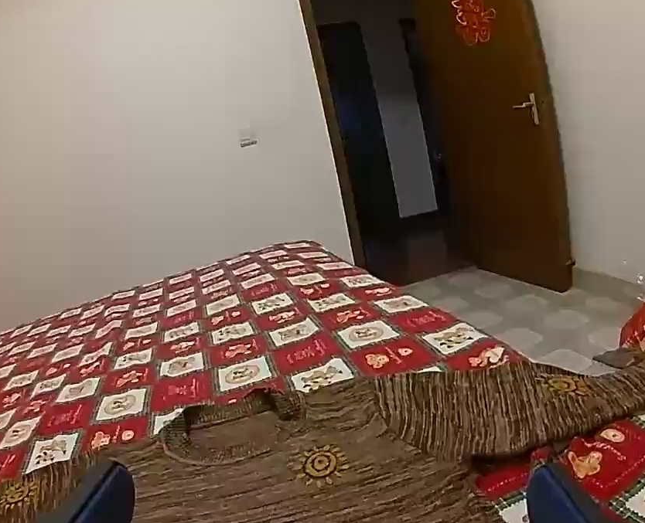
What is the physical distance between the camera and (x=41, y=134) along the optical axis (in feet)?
6.741

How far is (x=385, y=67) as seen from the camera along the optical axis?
4.241m

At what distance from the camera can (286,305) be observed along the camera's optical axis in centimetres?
92.2

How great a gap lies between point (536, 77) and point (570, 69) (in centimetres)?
18.5

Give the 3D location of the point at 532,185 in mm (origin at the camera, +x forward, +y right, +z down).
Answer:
(2301, 1087, -426)

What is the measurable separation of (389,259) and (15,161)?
255.5cm

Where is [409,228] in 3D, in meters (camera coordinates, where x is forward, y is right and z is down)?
(4.390, 0.807, -0.318)

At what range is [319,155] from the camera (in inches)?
100.79

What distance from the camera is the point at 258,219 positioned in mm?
2494

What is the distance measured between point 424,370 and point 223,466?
266 mm

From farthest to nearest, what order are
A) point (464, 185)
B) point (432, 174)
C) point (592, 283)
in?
point (432, 174) → point (464, 185) → point (592, 283)

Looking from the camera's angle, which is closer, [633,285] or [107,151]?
[633,285]

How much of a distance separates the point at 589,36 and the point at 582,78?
21.3 centimetres

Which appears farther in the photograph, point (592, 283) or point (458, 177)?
point (458, 177)

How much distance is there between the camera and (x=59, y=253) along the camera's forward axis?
2.146 metres

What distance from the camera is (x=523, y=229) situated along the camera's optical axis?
2469 mm

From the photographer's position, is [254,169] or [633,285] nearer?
[633,285]

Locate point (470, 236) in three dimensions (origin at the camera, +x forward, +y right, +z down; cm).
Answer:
(296.3, 94.8, -17.9)

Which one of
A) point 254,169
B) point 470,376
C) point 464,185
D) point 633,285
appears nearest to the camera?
point 470,376

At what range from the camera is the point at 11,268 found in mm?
2055

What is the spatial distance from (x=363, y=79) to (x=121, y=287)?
2.987 metres

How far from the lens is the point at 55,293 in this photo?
2.152 metres
